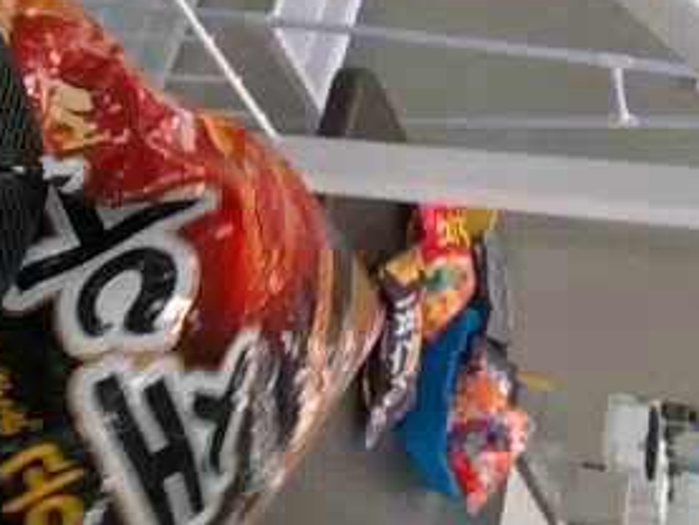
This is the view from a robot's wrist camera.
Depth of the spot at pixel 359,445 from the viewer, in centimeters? About 131.7 cm from the camera.
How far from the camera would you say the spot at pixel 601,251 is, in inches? Approximately 64.9 in.
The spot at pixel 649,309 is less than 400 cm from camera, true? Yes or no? yes
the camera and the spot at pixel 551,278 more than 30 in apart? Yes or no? yes
